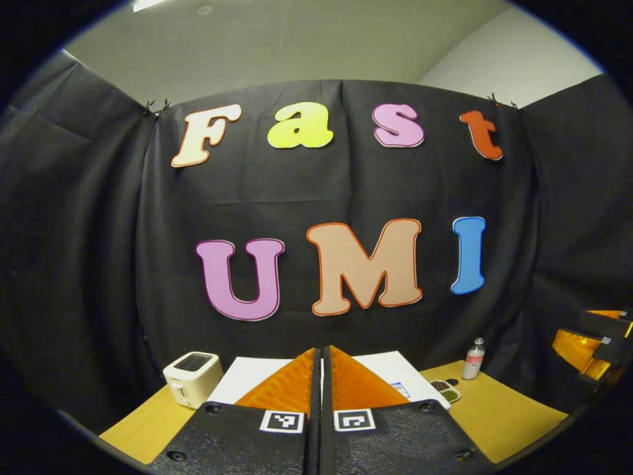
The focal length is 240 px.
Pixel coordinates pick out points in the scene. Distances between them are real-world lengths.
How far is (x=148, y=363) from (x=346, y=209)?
39.85 inches

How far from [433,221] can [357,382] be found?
2.367 ft

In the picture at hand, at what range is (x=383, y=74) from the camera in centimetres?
113.0

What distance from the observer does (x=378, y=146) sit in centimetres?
70.8

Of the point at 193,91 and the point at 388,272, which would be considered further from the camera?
the point at 193,91

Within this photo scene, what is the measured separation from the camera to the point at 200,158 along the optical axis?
2.401ft

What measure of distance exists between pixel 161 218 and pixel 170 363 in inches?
25.35

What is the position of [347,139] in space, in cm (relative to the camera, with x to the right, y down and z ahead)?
(10.2, -37.0, 71.8)

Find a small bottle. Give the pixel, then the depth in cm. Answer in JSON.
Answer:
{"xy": [474, 359], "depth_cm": 51.6}

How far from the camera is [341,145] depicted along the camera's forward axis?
71.7 centimetres

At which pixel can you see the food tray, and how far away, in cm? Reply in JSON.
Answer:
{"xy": [447, 391], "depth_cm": 48.8}

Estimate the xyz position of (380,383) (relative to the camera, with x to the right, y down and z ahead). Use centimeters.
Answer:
(2.9, 7.5, 8.5)

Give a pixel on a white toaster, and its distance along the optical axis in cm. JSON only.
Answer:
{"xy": [191, 376], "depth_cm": 46.9}

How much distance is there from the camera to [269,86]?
2.471ft

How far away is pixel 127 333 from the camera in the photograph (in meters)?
0.588

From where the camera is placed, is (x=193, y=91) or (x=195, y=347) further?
(x=193, y=91)

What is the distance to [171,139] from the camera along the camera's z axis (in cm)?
73.8

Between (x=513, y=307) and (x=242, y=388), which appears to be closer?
(x=242, y=388)

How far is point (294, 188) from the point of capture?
2.340 feet

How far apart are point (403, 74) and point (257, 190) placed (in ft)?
4.539
